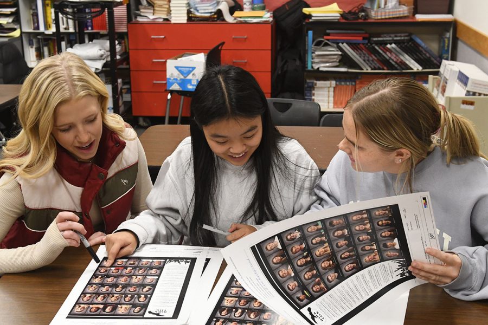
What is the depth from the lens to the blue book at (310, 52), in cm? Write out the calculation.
Edge pixels: (310, 30), (308, 69)
Actual size across the view ≈ 33.7 cm
Size in the image = √((310 - 308)² + (69 - 30)²) = 39 px
Focal length ≈ 520 px
Depth = focal length × actual size / size in the image = 520 × 33.7 / 39 = 449.3 cm
